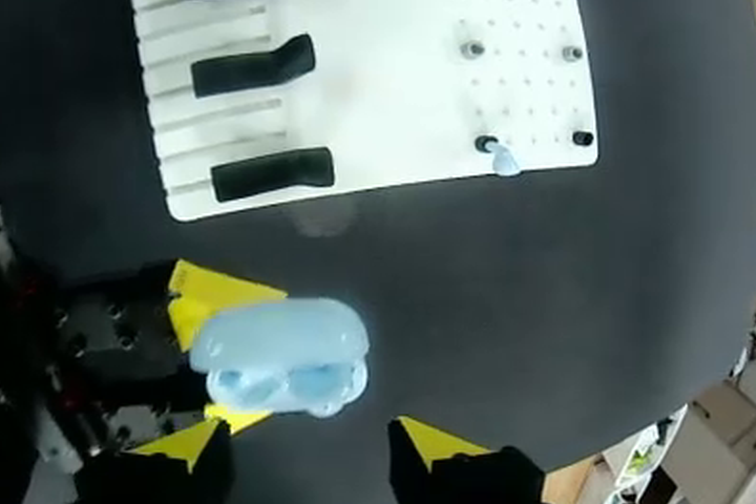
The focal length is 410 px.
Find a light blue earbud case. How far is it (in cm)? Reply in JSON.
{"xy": [294, 359], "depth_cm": 10.1}
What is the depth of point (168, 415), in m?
0.133
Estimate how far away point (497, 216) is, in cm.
25.6
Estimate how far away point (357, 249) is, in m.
0.258
